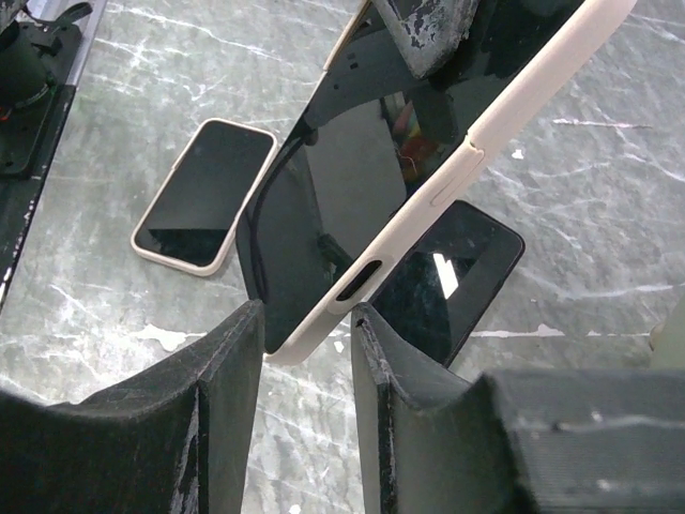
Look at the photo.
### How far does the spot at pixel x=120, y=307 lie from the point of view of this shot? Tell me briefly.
34.7 cm.

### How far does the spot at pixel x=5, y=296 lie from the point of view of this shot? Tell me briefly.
34.4 cm.

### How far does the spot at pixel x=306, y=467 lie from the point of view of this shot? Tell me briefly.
30.7 cm.

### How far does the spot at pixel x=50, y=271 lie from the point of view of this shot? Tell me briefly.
35.6 cm.

